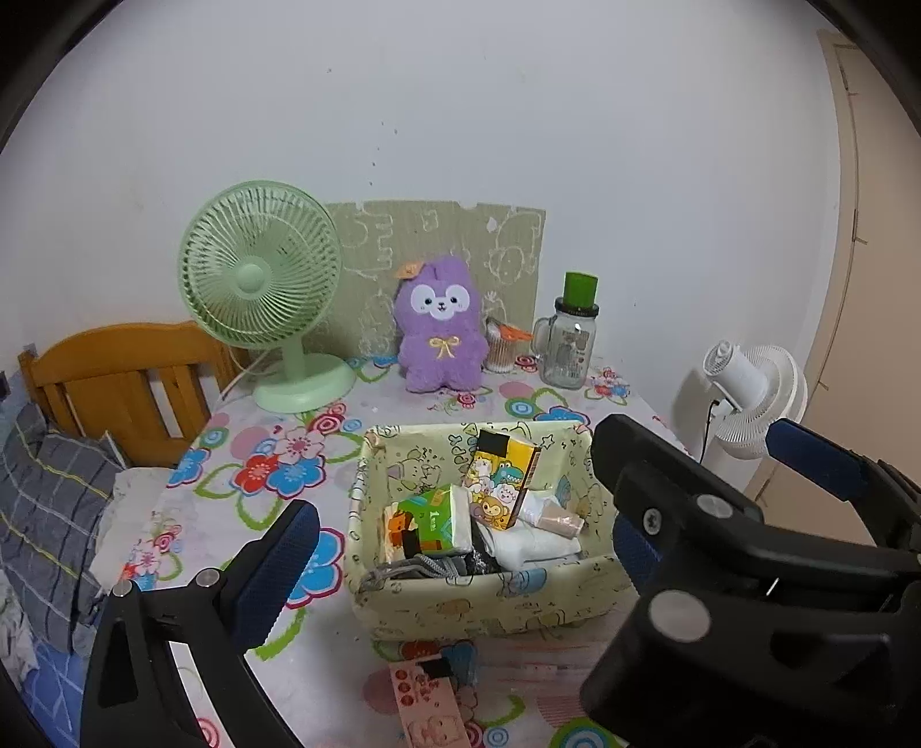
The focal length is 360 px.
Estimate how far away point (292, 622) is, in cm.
22.1
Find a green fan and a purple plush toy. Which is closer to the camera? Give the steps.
Green fan: pixel (260, 255), depth: about 32.3 cm
Purple plush toy: pixel (436, 307), depth: about 51.9 cm
Comparison: 32.3 < 51.9
Answer: green fan
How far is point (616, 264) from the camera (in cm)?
61.3
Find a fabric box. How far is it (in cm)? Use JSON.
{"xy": [404, 461], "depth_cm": 30.9}
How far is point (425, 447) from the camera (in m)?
0.304
